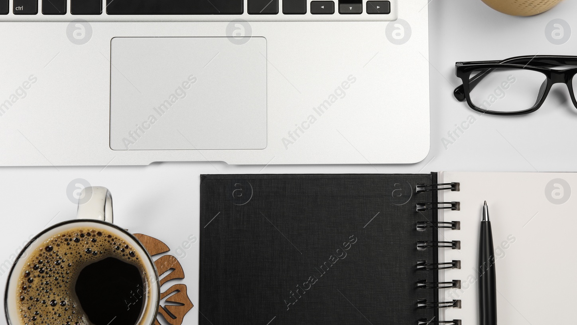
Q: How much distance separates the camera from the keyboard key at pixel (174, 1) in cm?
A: approximately 37.2 centimetres
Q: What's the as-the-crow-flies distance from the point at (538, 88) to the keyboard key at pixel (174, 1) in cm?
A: approximately 26.5 centimetres
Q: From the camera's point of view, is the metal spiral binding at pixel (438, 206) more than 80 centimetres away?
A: no
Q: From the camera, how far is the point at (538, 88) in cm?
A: approximately 40.1 centimetres
